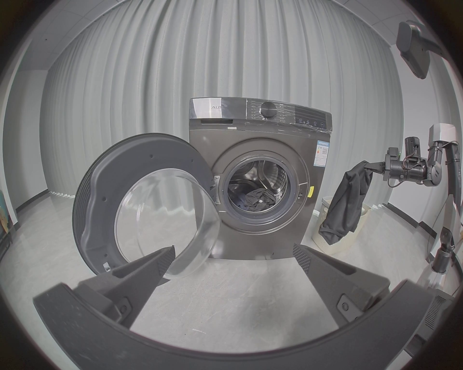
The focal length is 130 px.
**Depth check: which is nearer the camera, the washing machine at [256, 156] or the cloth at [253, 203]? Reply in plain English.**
Between the washing machine at [256, 156] and the cloth at [253, 203], the one that comes first in depth is the washing machine.

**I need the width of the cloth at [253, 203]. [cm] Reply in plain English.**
Measured across, the cloth at [253, 203] comes to 18.4 cm.

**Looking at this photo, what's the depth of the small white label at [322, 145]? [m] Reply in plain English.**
Along the camera's viewing axis, the small white label at [322, 145] is 0.448 m out.

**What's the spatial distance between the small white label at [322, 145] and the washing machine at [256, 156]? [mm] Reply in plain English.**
Between the small white label at [322, 145] and the washing machine at [256, 156], the distance is 295 mm.

